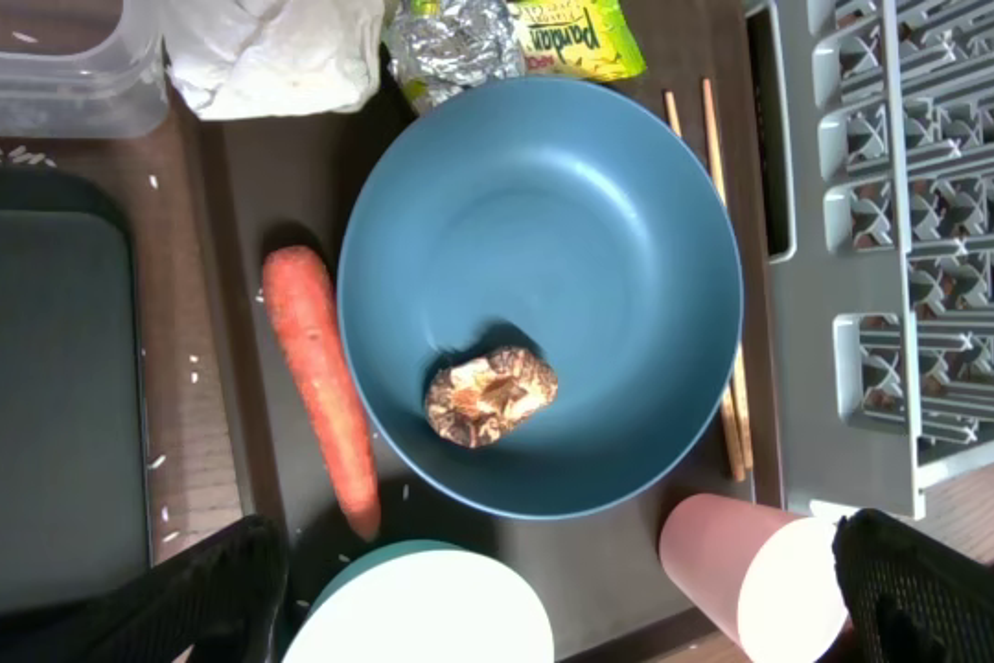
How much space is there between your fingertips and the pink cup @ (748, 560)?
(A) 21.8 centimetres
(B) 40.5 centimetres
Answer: A
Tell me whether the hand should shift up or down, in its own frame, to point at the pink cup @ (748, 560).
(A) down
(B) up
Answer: A
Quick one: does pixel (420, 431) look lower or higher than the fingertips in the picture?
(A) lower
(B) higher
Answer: B
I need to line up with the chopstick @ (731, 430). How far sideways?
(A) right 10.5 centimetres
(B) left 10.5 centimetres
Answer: A
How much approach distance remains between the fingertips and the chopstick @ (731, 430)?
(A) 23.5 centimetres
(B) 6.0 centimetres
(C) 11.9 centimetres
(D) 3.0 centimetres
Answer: A
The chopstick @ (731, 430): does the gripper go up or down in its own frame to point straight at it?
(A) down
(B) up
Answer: A
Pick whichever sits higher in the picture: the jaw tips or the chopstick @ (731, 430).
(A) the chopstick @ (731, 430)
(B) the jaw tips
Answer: A
